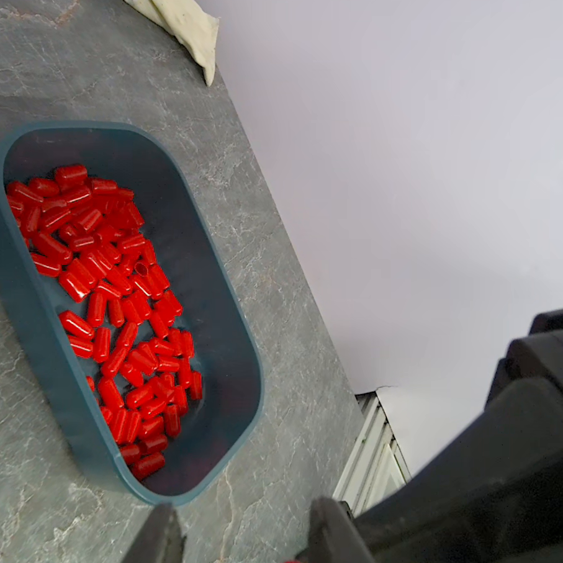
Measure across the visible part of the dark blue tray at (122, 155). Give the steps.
Physical size ≈ 16.4 cm
Edge pixels: (25, 350), (220, 261)
Size in pixels = √((220 − 25)² + (350 − 261)²) = 214 px
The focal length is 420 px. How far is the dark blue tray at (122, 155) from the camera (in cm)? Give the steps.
Distance from the camera = focal length × physical size ÷ size in pixels = 420 × 16.4 ÷ 214 = 32.2 cm
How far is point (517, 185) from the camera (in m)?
0.536
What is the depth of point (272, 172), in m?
0.668
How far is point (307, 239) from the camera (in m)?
0.672
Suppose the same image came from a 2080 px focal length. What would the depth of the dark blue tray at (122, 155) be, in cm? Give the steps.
Distance from the camera = focal length × physical size ÷ size in pixels = 2080 × 16.4 ÷ 214 = 159.4 cm
